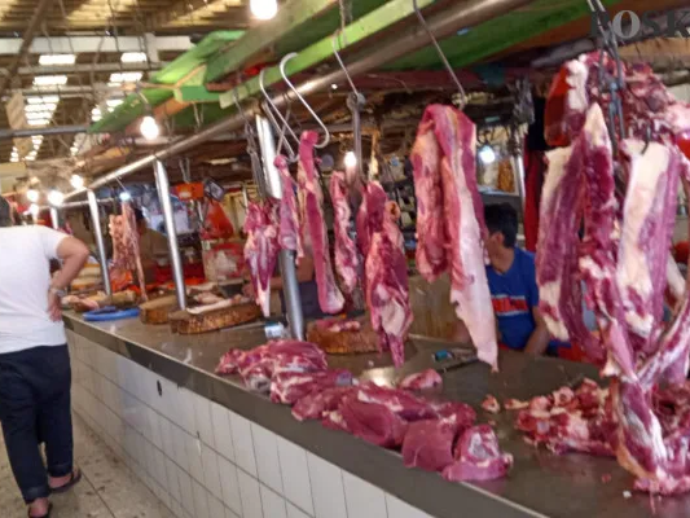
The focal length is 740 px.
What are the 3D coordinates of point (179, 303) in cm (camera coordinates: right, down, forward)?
(-115, 31, 509)

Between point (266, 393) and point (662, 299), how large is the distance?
1.65 m

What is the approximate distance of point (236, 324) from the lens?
466 centimetres

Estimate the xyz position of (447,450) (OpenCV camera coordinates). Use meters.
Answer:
(0.26, 0.50, 1.93)

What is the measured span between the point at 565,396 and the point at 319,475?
33.8 inches

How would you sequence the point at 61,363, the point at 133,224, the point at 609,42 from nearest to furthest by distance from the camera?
the point at 609,42, the point at 61,363, the point at 133,224

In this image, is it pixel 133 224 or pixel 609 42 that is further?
pixel 133 224

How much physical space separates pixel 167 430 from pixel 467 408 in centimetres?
242

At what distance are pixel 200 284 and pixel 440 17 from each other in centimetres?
486

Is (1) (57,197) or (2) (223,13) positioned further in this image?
(2) (223,13)

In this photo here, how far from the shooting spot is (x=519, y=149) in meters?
4.71

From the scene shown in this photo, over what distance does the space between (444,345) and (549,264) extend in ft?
5.36

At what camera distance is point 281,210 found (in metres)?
3.30

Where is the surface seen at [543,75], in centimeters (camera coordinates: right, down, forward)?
(92, -86, 350)

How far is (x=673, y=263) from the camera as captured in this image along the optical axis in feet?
5.96

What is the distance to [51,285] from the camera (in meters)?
4.80

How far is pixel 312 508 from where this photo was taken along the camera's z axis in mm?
2587

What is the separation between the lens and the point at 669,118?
173 centimetres

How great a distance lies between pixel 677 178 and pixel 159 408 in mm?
3327

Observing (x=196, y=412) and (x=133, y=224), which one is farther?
(x=133, y=224)

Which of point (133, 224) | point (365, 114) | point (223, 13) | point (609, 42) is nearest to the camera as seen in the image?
point (609, 42)

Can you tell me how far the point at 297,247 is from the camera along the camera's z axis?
10.9 ft

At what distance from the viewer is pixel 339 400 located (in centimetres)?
253
